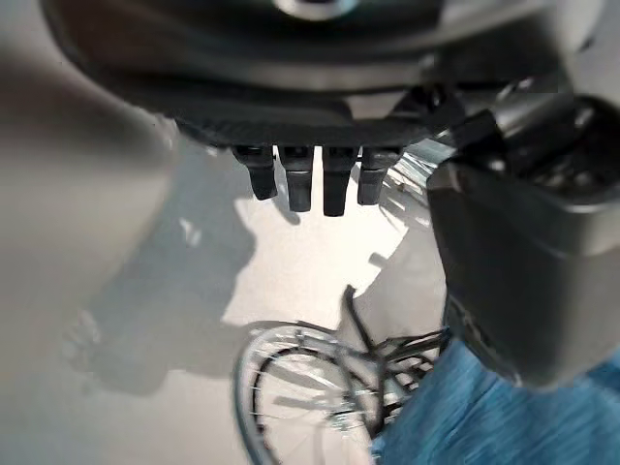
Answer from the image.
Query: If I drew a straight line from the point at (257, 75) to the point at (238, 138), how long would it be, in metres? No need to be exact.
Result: It comes to 0.03m.
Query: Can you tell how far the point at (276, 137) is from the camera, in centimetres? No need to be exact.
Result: Roughly 8cm.
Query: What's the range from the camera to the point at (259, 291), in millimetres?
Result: Depth: 718mm.
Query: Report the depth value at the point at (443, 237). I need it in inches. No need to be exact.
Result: That's 3in.
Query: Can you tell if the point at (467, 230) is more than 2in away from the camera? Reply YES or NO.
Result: YES
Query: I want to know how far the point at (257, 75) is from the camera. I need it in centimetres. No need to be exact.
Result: 5cm or so.
